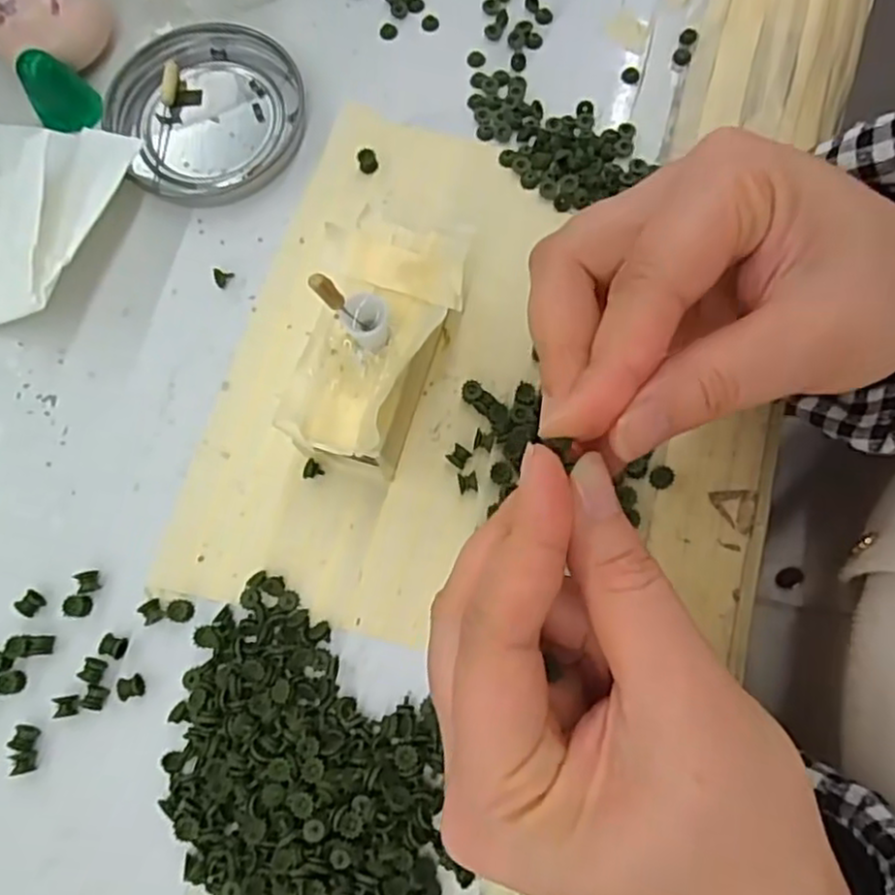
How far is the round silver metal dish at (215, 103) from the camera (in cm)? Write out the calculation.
Opposite edges: (103, 113), (305, 113)
Physical size ~ 8.1 cm
Size in the image = 305 - 103 = 202 px
Focal length ~ 720 px
Distance = focal length * physical size / size in the image = 720 * 8.1 / 202 = 28.9 cm
